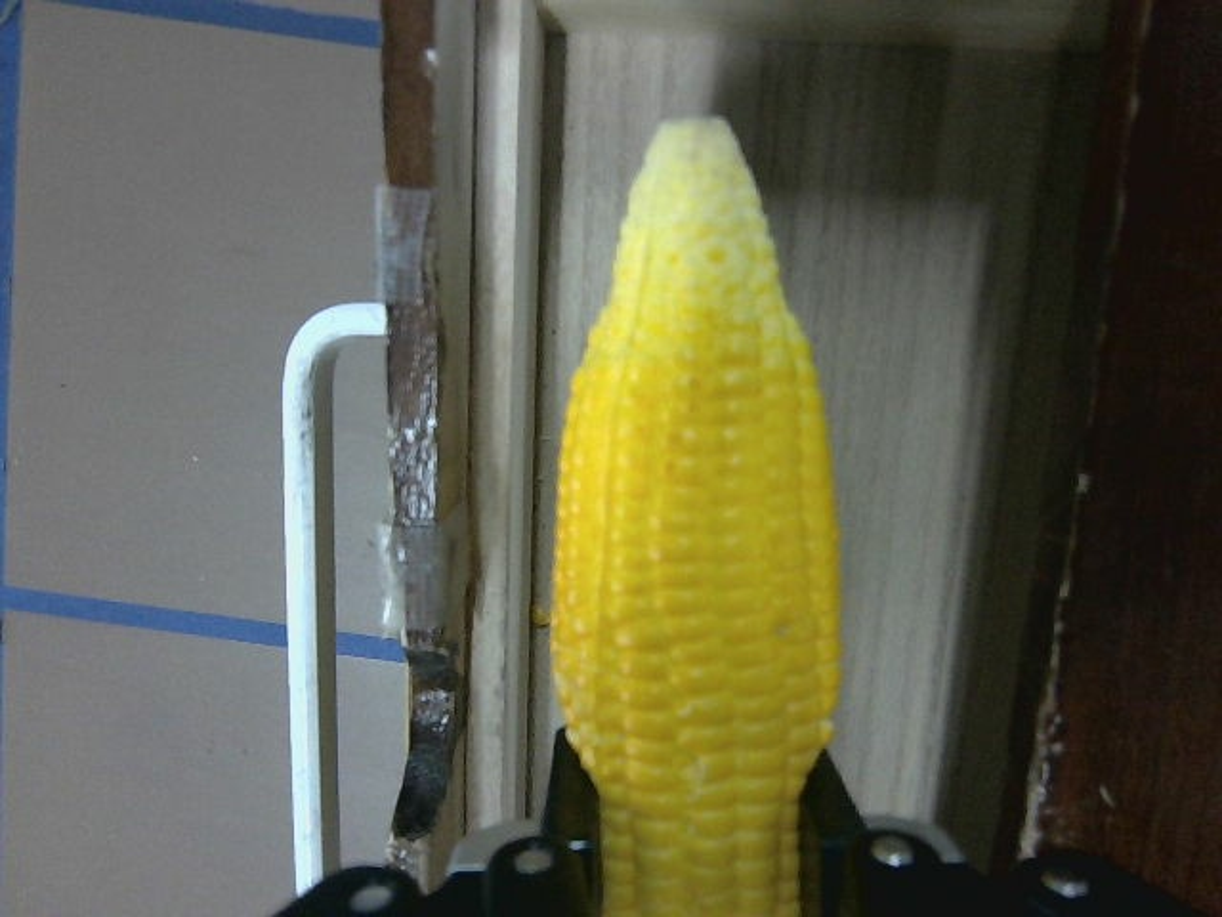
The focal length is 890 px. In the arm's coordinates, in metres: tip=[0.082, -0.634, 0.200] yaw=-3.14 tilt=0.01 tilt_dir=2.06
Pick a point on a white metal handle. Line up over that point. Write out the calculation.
White metal handle: pixel (316, 344)
Going straight down, the gripper lands at: (684, 779)
Error right in the picture ≈ -0.078 m
Error up in the picture ≈ 0.080 m
Picture right, in the arm's axes = (cos(yaw), sin(yaw)) = (cos(-3.14), sin(-3.14)) = (-1.000, -0.002)
Picture up, in the arm's axes = (-sin(yaw), cos(yaw)) = (0.002, -1.000)
Move = error right · picture right + error up · picture up = -0.078 · (-1.000, -0.002) + 0.080 · (0.002, -1.000) = (0.078, -0.080) m
Goal = tip + move = (0.082, -0.634) + (0.078, -0.080) = (0.160, -0.714) m
Distance to move = √(0.078² + (-0.080)²) = 0.112 m
Lined up before the move (within 0.02 m)? 0.112 ≥ 0.02, so no
